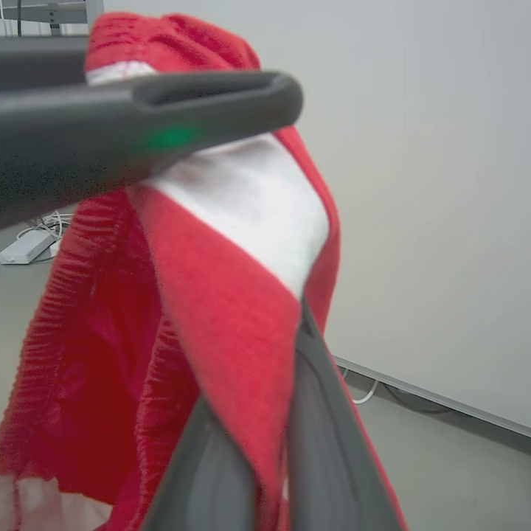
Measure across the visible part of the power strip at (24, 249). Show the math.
Real size ≈ 17.5 cm
Edge pixels: (5, 264), (49, 232)
Size in pixels = √((49 − 5)² + (264 − 232)²) = 54 px
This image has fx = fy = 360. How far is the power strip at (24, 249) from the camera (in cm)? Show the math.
Depth = focal length × real size ÷ size in pixels = 360 × 17.5 ÷ 54 = 116.7 cm
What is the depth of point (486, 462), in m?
0.626
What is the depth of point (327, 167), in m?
0.579
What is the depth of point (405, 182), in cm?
53.5
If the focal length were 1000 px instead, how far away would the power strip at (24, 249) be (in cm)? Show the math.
Depth = focal length × real size ÷ size in pixels = 1000 × 17.5 ÷ 54 = 324.1 cm
